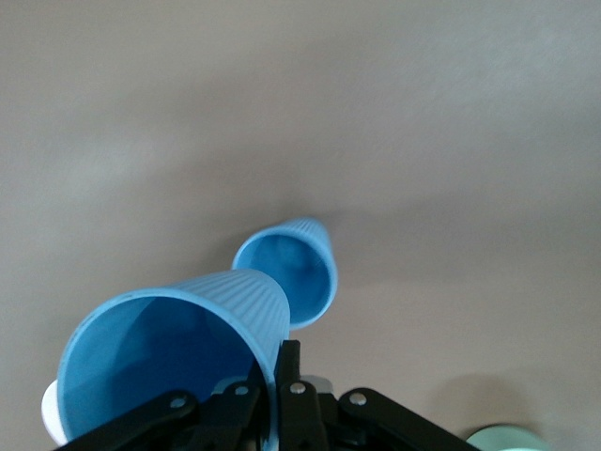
Prompt: is the standing cup at (286,271) further away than 0.84 m from cam
Response: No.

Prompt: When you look at this picture and think about how far things are from the camera, which would you say is nearer, the held cup at (179,362) or the spot at pixel (531,292)?
Response: The held cup at (179,362).

Prompt: Taking 0.87 m as the threshold, is the spot at pixel (333,121) beyond it from the camera?
Response: No.

Prompt: Say which is more distant from the camera: the spot at pixel (136,396) or the spot at pixel (572,305).
Response: The spot at pixel (572,305).

Prompt: What's the depth of the spot at pixel (395,354) in this frame?
Response: Approx. 0.403 m.

